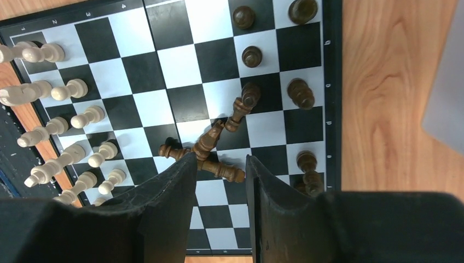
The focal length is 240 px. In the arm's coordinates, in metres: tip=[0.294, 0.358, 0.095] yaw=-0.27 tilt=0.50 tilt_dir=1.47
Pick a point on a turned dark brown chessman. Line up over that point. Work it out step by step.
Turned dark brown chessman: pixel (299, 90)
Spot straight below the gripper: (228, 129)
Error right in the picture ≈ 0.052 m
Error up in the picture ≈ 0.035 m
Picture right, in the arm's axes = (cos(yaw), sin(yaw)) = (cos(-0.27), sin(-0.27)) = (0.964, -0.267)
Picture up, in the arm's axes = (-sin(yaw), cos(yaw)) = (0.267, 0.964)
Move = error right × picture right + error up × picture up = 0.052 × (0.964, -0.267) + 0.035 × (0.267, 0.964) = (0.059, 0.020) m
Goal = tip + move = (0.294, 0.358) + (0.059, 0.020) = (0.353, 0.378) m
Length of the move = √(0.059² + 0.020²) = 0.062 m
Lined up before the move (within 0.02 m)? 0.062 ≥ 0.02, so no
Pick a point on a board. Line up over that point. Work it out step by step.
Board: pixel (154, 50)
Spot straight below the gripper: (228, 129)
Error right in the picture ≈ -0.062 m
Error up in the picture ≈ 0.062 m
Picture right, in the arm's axes = (cos(yaw), sin(yaw)) = (cos(-0.27), sin(-0.27)) = (0.964, -0.267)
Picture up, in the arm's axes = (-sin(yaw), cos(yaw)) = (0.267, 0.964)
Move = error right × picture right + error up × picture up = -0.062 × (0.964, -0.267) + 0.062 × (0.267, 0.964) = (-0.043, 0.076) m
Goal = tip + move = (0.294, 0.358) + (-0.043, 0.076) = (0.251, 0.434) m
Length of the move = √((-0.043)² + 0.076²) = 0.087 m
Lined up before the move (within 0.02 m)? 0.087 ≥ 0.02, so no
